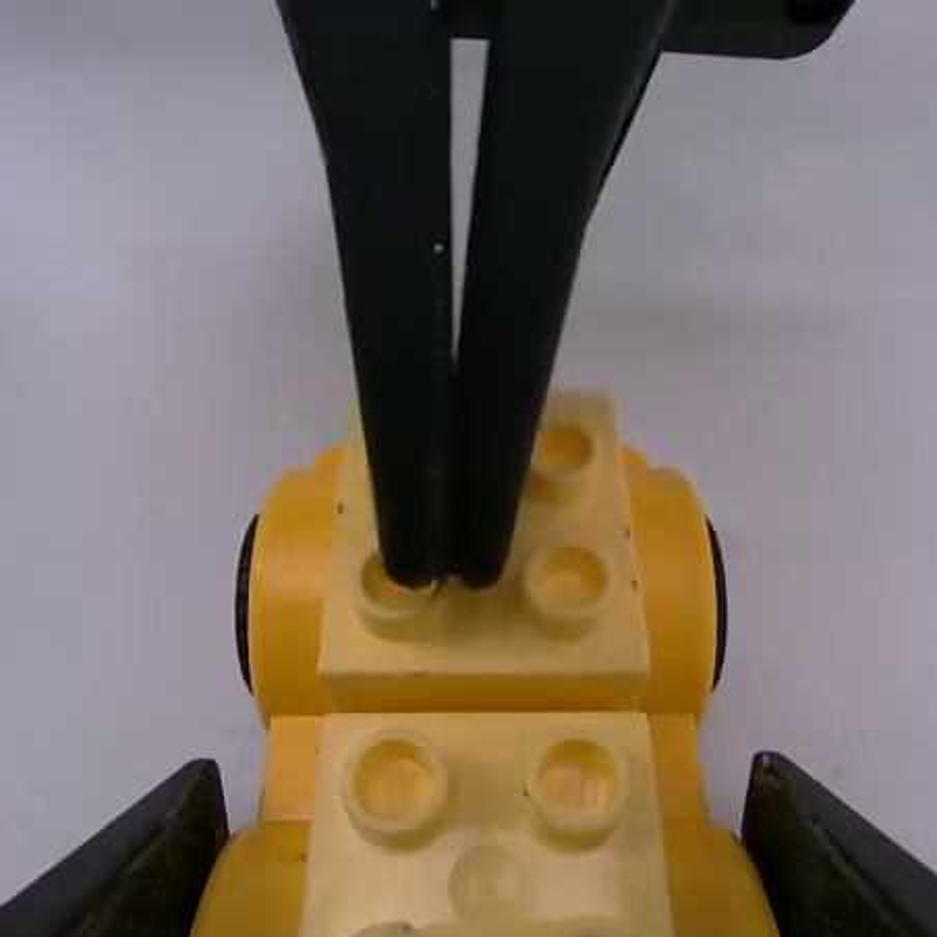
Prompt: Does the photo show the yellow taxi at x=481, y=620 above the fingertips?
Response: Yes

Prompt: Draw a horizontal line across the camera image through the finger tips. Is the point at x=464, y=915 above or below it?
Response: Below

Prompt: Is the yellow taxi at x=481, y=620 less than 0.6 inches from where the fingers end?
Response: No

